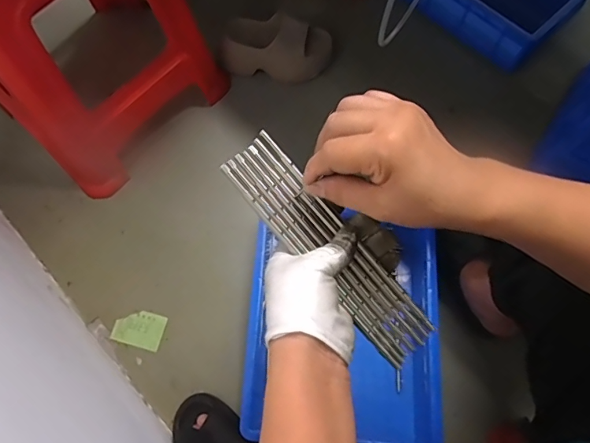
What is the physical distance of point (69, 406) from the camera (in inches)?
20.92

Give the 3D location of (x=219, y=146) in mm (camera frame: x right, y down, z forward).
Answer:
(-157, -155, 926)

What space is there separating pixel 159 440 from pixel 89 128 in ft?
1.725

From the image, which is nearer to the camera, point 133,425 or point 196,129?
point 133,425

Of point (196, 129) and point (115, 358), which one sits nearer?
point (115, 358)

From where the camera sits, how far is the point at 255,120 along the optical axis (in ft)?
3.117

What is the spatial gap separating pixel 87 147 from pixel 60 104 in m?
0.100

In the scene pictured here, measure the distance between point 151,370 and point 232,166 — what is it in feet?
1.898

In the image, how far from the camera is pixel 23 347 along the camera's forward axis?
0.543 meters

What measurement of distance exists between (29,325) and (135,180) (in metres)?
0.391

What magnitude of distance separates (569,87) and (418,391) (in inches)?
27.92

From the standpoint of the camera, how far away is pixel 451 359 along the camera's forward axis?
31.93 inches

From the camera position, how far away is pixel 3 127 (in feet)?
3.104

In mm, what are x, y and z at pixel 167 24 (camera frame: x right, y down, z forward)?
(-223, -343, 777)

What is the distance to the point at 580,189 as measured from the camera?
0.334 metres

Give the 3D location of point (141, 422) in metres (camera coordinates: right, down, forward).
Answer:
(-0.242, 0.315, 0.697)

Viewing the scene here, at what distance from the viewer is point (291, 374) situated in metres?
0.298

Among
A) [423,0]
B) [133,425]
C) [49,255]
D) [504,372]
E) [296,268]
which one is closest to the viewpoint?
[296,268]

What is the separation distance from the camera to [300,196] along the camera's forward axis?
37.2 cm

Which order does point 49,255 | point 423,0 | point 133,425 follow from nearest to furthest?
point 133,425, point 49,255, point 423,0

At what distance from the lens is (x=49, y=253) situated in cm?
86.5

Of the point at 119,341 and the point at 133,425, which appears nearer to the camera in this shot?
the point at 133,425

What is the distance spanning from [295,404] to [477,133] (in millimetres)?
834
